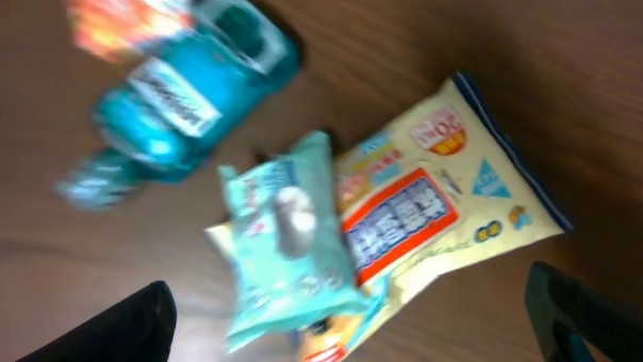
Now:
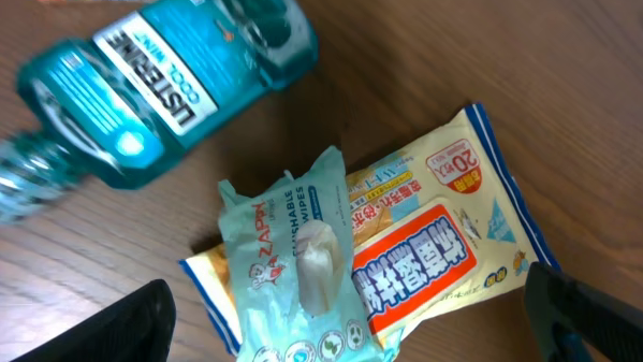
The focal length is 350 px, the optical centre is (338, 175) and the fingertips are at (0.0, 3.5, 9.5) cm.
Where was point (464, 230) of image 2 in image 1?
[444, 188]
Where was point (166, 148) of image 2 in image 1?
[190, 147]
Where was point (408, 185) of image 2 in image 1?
[390, 154]
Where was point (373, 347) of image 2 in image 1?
[352, 291]
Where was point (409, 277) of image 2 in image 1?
[388, 233]
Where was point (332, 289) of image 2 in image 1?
[303, 240]
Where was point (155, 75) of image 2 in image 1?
[172, 98]
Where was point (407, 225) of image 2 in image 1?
[387, 188]
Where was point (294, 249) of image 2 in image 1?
[271, 210]
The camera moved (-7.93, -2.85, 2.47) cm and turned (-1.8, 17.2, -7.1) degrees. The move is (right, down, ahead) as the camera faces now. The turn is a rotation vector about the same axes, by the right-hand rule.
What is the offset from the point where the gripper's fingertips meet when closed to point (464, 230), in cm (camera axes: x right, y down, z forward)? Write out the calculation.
Match in image 1: (444, 188)
Lens distortion: small
Without the rotation = (444, 188) rotated by (1.8, -17.2, 7.1) degrees = (334, 183)
Parallax in x = 334 - 464 = -130 px
Pixels from centre = 334 - 338 = -4 px
Depth = (focal length · move right - pixels from centre · move ahead) / parallax = (350 · (-7.93) - (-4) · 2.47) / (-130) = (-2775.5 - (-9.88)) / (-130) = -2765.62 / (-130) = 21.3 cm
Right of the camera = (x - centre x) · depth / focal length = (464 - 338) · 21.3 / 350 = 7.7 cm
Down from the camera = (y - centre y) · depth / focal length = (230 - 175) · 21.3 / 350 = 3.3 cm
Offset = (right, down, depth) - fingertips = (7.7, 3.3, 21.3) - (0.0, 3.5, 9.5) = (7.7, -0.2, 11.8) cm
Between the fingers? no
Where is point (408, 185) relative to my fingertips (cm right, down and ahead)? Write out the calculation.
Match in image 1: (390, 154)
Lens distortion: small
Without the rotation = (390, 154) rotated by (1.8, -17.2, 7.1) degrees = (287, 143)
Parallax in x = 287 - 408 = -121 px
Pixels from centre = 287 - 338 = -51 px
Depth = (focal length · move right - pixels from centre · move ahead) / parallax = (350 · (-7.93) - (-51) · 2.47) / (-121) = (-2775.5 - (-125.97)) / (-121) = -2649.53 / (-121) = 21.9 cm
Right of the camera = (x - centre x) · depth / focal length = (408 - 338) · 21.9 / 350 = 4.4 cm
Down from the camera = (y - centre y) · depth / focal length = (185 - 175) · 21.9 / 350 = 0.6 cm
Offset = (right, down, depth) - fingertips = (4.4, 0.6, 21.9) - (0.0, 3.5, 9.5) = (4.4, -2.9, 12.4) cm
Between the fingers? no
